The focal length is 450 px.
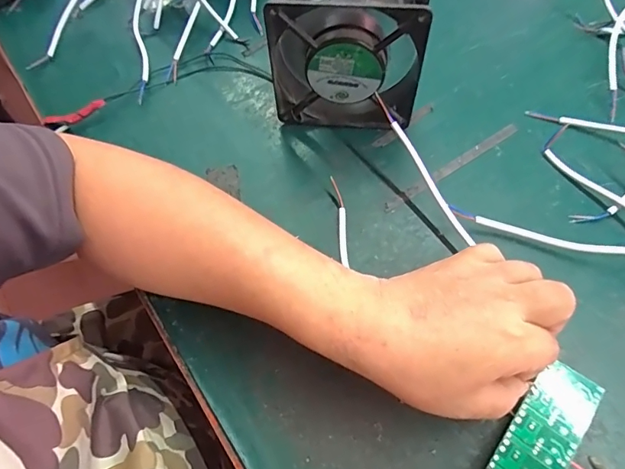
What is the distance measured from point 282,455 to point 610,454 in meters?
0.20

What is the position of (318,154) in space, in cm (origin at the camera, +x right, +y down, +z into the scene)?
(0.5, -7.2, 40.3)

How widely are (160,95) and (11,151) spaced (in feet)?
0.73

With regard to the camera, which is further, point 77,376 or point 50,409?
point 77,376

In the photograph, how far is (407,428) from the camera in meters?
0.29

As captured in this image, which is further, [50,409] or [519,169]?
[519,169]

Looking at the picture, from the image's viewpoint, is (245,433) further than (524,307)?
Yes

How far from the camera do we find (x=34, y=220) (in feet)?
0.81

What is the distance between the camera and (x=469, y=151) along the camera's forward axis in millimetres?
395

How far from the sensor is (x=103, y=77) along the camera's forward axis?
0.47m

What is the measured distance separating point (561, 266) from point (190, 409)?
0.31m

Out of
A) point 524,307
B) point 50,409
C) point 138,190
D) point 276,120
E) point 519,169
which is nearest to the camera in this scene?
point 50,409

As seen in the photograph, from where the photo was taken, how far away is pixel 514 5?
1.595 ft

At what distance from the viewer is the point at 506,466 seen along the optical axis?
0.26m

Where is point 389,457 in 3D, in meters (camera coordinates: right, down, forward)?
(0.048, 0.141, 0.282)

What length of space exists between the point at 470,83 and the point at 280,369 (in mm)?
322

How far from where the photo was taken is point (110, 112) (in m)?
0.44

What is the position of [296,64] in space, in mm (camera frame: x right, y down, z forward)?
(-14, -145, 382)

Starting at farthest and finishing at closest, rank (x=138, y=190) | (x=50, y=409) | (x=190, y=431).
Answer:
(x=190, y=431) > (x=138, y=190) > (x=50, y=409)

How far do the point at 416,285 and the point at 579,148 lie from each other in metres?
0.23

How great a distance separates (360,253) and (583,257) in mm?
169

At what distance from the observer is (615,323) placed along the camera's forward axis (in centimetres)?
31.8

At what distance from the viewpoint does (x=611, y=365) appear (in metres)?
0.31
